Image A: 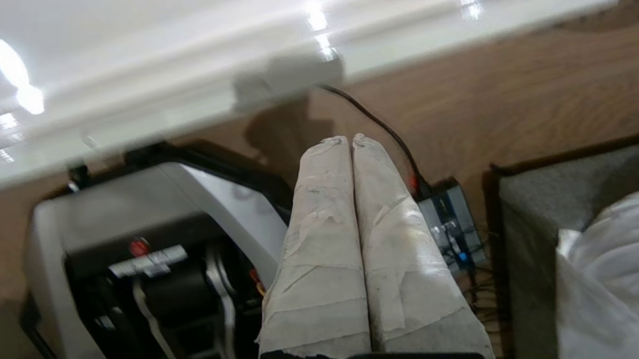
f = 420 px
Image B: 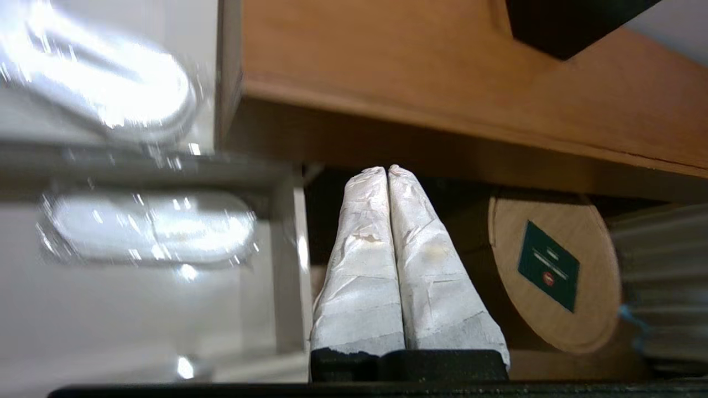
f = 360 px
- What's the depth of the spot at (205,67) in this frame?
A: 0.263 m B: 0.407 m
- B
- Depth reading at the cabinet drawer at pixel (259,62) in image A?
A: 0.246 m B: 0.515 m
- A
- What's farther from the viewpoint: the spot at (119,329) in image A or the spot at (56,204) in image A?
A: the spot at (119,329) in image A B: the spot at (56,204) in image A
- A
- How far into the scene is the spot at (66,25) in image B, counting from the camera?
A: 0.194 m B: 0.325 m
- B
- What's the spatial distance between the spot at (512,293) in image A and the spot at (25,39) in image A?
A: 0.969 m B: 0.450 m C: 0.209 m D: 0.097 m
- A
